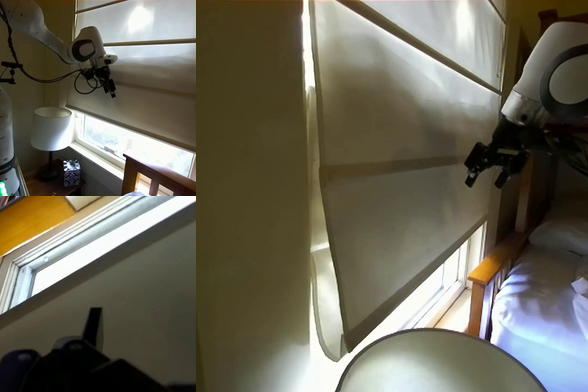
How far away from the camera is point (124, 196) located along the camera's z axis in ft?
2.35

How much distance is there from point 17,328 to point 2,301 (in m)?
0.33

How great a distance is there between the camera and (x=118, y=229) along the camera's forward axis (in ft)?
2.62

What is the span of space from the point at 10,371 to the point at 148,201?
2.300 ft

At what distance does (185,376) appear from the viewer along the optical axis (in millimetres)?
218

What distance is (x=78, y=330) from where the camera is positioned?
0.32 metres

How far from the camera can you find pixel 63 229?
0.79 m

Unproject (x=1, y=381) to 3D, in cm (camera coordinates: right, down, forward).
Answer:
(-3.1, 2.9, 10.0)

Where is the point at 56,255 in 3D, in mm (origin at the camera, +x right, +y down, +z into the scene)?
(-123, -116, 874)

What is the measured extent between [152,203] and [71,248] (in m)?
0.27

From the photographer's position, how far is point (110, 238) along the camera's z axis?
2.622ft

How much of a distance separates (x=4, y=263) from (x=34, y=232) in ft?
1.11

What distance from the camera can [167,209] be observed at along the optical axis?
720 mm

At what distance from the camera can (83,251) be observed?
0.84m

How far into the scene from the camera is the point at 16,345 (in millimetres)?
372

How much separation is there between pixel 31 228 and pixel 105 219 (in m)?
0.33

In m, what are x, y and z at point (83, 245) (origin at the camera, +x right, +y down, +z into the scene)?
(-0.040, -0.142, 0.845)

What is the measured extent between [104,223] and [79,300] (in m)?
0.48
